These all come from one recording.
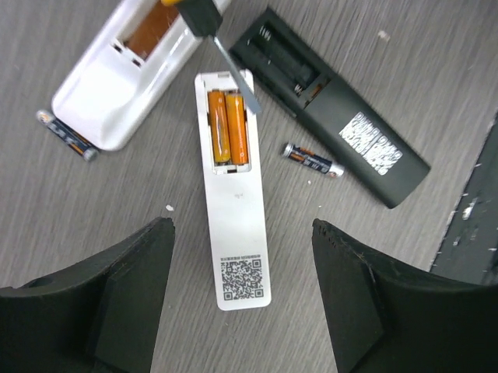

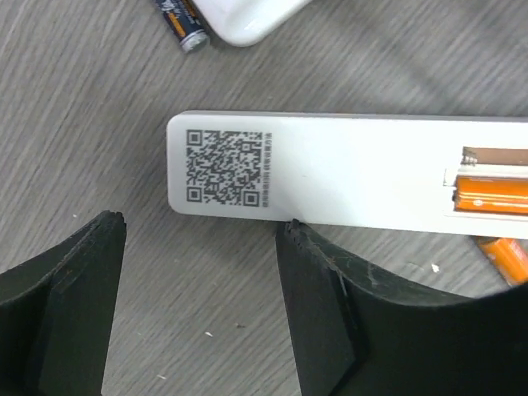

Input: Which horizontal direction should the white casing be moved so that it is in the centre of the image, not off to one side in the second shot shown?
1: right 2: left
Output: 2
